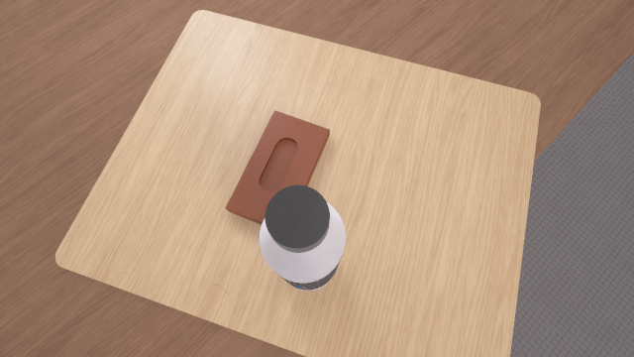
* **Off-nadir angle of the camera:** 20 deg
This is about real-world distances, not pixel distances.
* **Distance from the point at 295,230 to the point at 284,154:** 19 centimeters
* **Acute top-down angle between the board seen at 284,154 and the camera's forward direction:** 23 deg
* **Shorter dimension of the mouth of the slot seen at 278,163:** 2 centimeters
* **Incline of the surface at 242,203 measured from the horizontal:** 0 deg
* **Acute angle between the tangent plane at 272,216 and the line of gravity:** 90 deg
